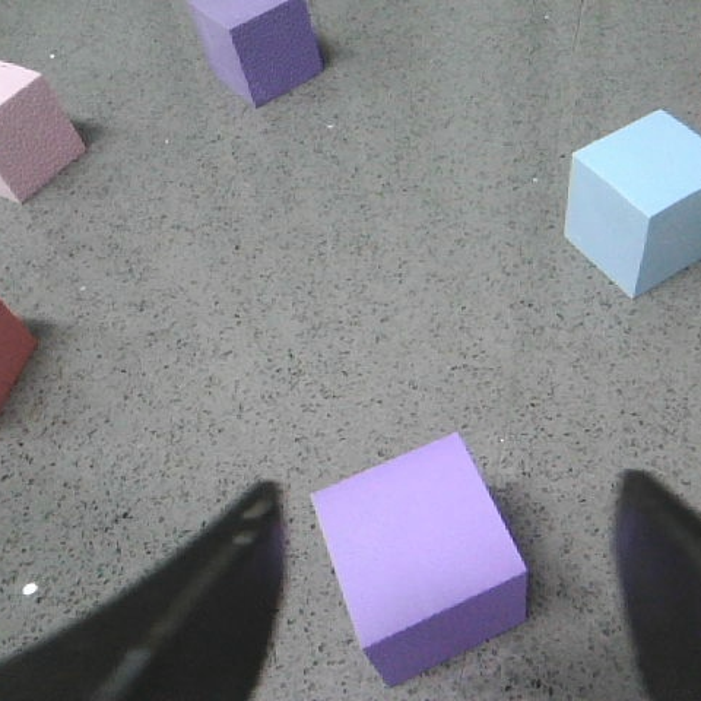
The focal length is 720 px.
How wide do my fingers need to spread to hold the block located at (430, 568)?
Options: 32 mm | 60 mm
60 mm
Camera-to-block located at (430, 568) range?
Options: 139 mm | 449 mm | 249 mm | 807 mm
249 mm
